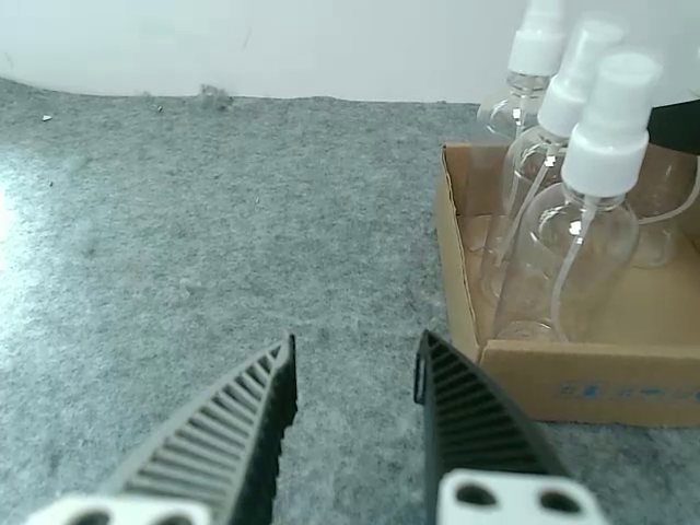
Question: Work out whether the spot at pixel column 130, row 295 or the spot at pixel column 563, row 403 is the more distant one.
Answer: The spot at pixel column 130, row 295

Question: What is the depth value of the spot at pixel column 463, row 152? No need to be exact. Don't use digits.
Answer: Three hundred sixteen millimetres

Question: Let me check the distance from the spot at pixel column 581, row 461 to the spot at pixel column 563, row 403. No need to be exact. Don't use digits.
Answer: Twenty-six millimetres

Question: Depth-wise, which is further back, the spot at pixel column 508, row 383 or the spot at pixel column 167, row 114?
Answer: The spot at pixel column 167, row 114

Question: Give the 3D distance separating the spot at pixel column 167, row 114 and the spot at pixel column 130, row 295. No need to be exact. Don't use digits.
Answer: Two hundred thirteen millimetres

